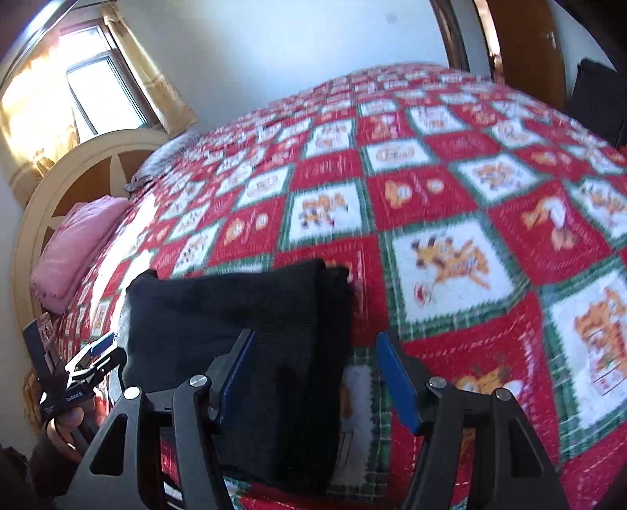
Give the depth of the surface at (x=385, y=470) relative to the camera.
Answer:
86 mm
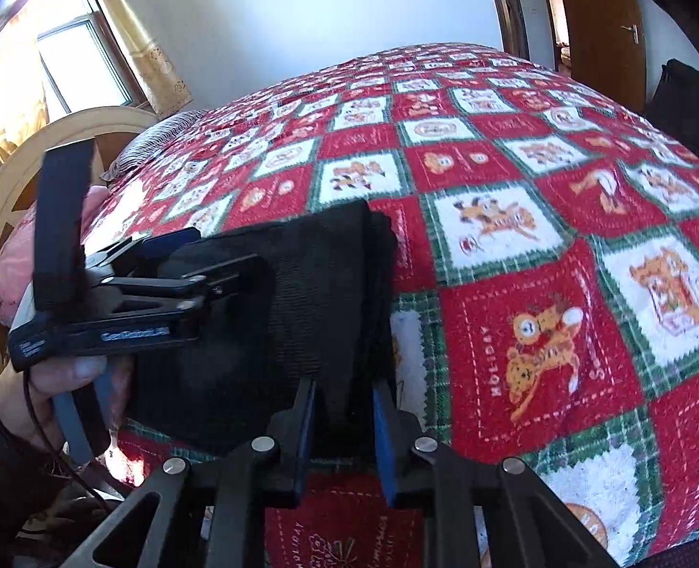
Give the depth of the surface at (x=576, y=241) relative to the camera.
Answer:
129 mm
